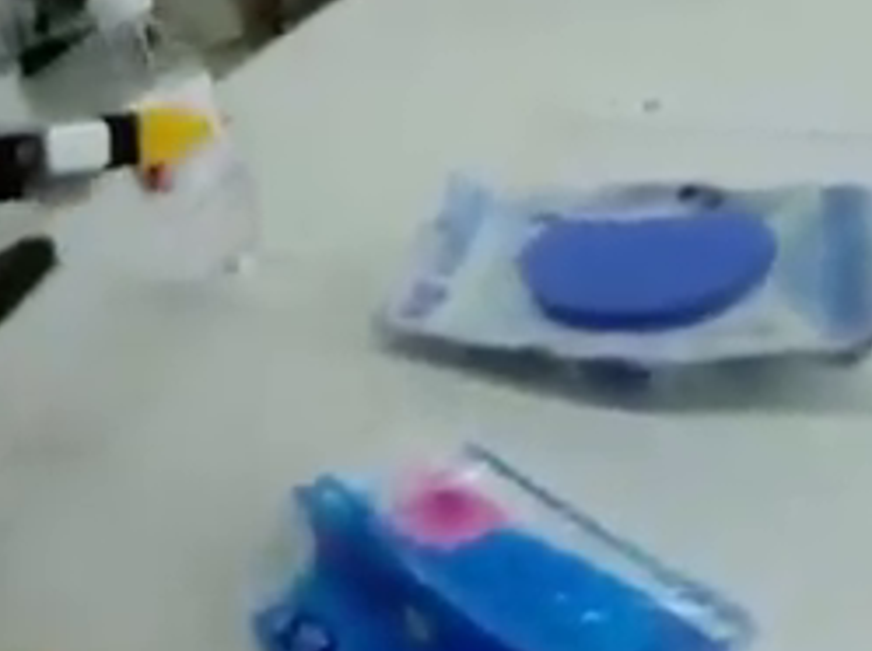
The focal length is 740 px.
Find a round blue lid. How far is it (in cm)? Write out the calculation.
Pixel: (649, 274)
Endpoints: (527, 281), (772, 263)
Size in pixels = sqrt((772 - 527)**2 + (281 - 263)**2) = 246 px
Real size ~ 10.3 cm
Depth = focal length * real size / size in pixels = 740 * 10.3 / 246 = 31.0 cm
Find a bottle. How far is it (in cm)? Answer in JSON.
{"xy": [194, 211], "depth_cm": 36.5}
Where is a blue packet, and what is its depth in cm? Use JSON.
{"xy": [495, 635], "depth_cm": 18.5}
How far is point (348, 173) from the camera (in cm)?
46.9
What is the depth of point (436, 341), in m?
0.32
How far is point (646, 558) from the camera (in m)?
0.22
